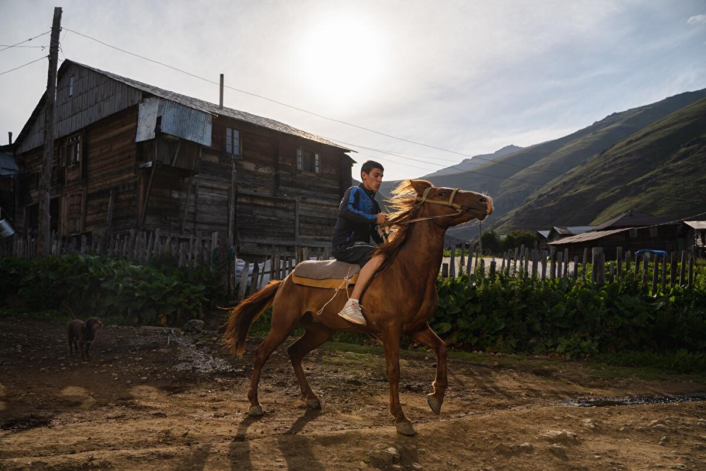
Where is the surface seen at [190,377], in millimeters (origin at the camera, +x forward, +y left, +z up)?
(6316, 2344, -2046)

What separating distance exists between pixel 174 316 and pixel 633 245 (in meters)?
42.7

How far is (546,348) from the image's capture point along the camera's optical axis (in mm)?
8266

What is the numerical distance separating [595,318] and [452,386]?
3.77 m

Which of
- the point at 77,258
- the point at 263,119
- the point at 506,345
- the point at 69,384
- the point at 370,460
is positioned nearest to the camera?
the point at 370,460

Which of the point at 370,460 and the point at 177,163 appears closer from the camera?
the point at 370,460

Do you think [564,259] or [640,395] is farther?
[564,259]

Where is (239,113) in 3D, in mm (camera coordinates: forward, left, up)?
(22344, 5793, 6245)

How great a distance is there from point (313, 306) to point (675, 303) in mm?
7529

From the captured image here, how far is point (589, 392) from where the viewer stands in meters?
6.04

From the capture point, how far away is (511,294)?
8.80 metres

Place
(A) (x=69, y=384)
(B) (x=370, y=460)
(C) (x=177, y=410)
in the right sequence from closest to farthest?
1. (B) (x=370, y=460)
2. (C) (x=177, y=410)
3. (A) (x=69, y=384)

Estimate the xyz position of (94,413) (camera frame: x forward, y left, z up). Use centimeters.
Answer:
(463, 274, -188)

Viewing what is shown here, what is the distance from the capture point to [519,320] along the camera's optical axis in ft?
28.1

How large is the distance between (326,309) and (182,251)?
316 inches

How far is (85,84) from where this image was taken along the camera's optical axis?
67.4 feet

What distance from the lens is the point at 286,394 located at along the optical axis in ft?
18.4

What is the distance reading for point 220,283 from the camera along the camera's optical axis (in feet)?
35.8

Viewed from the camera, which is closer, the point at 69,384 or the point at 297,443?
the point at 297,443

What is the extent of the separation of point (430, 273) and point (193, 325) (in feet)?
22.0

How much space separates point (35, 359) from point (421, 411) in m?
6.39

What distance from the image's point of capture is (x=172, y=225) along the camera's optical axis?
57.7ft

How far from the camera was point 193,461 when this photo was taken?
10.3 feet
